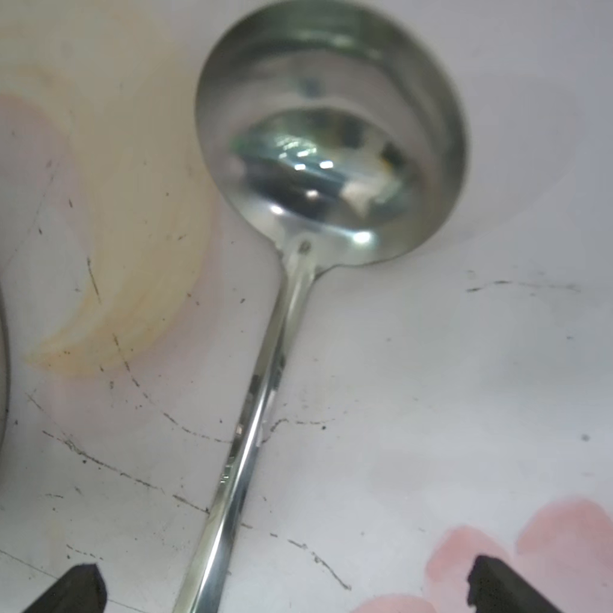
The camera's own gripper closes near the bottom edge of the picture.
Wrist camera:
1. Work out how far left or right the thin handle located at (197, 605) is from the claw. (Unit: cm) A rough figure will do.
4 centimeters to the left, roughly.
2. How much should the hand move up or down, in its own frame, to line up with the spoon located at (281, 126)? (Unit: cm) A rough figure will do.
Go 9 centimeters up.
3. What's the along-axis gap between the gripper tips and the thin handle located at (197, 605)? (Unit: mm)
Roughly 51 millimeters.
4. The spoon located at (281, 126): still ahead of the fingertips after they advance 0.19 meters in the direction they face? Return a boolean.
False
